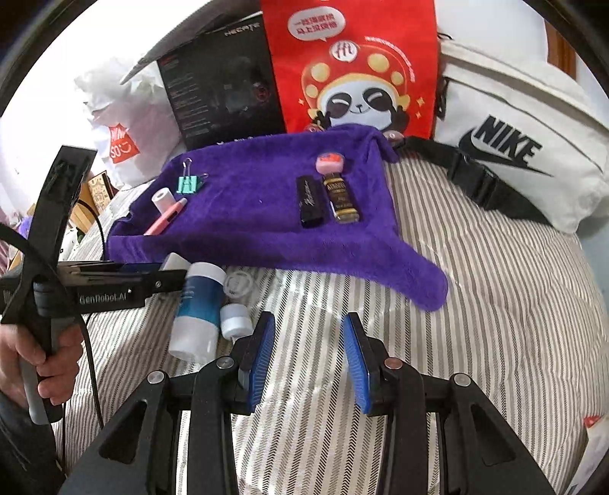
Question: How far is the spot at (399, 272) from where the picture was taken (m)? A rough figure will do. Leave out the unit.
Answer: 0.16

Question: What's the distance from my viewpoint to the spot at (410, 180) (m)? A rough figure will do. Leave out the unit.
Answer: 0.26

Question: For this image, is the camera closer to the spot at (247, 393) or not, when compared with the spot at (347, 146)?
Answer: Yes.

Question: What's the depth to the spot at (284, 199) (m)? A rough figure will do. Leave out the unit.
Answer: 0.26

